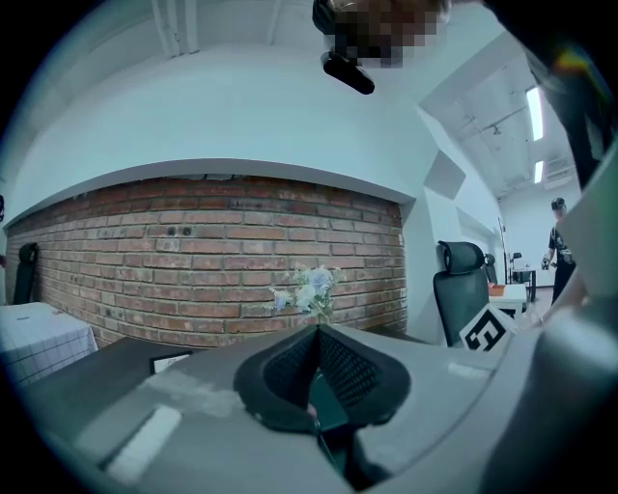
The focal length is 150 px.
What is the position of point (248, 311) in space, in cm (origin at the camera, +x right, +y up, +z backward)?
(-22.4, -22.1, -47.1)

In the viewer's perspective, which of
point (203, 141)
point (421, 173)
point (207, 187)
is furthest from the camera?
point (421, 173)

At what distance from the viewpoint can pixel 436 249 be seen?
55.7 cm

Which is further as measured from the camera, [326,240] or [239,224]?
[326,240]

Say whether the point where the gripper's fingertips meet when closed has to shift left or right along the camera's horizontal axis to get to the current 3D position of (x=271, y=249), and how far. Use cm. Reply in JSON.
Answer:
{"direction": "left", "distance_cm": 15.5}

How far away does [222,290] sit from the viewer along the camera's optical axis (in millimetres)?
452

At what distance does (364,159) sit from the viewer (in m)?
0.560

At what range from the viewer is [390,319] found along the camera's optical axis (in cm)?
64.3

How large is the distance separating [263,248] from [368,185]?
50.5 centimetres

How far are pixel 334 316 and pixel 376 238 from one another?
0.417m

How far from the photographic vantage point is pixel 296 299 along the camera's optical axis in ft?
1.172

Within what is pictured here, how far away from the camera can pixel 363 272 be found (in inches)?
24.98

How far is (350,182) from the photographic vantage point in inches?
22.05

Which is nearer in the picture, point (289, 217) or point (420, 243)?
point (289, 217)

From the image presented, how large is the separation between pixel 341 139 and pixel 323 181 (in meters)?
0.219

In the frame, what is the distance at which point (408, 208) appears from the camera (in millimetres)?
699

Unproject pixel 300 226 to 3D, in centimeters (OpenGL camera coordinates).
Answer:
(-4.3, 9.1, -57.2)

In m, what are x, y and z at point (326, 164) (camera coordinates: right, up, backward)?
(0.056, 0.314, -0.491)

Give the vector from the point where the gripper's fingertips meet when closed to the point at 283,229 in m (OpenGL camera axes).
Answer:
(-0.116, 0.130, -0.438)

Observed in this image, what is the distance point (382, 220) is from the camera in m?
0.714

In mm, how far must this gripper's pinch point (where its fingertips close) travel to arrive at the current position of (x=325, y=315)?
311

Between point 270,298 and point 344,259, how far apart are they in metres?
0.338

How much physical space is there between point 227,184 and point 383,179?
0.664m

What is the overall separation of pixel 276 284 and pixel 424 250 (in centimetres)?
70.2

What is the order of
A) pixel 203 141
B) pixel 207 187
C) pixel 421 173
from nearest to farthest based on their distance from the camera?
pixel 203 141 < pixel 207 187 < pixel 421 173

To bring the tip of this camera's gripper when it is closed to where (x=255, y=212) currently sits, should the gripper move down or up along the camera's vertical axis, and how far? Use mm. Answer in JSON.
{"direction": "up", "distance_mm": 191}

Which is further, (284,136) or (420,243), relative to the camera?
(420,243)
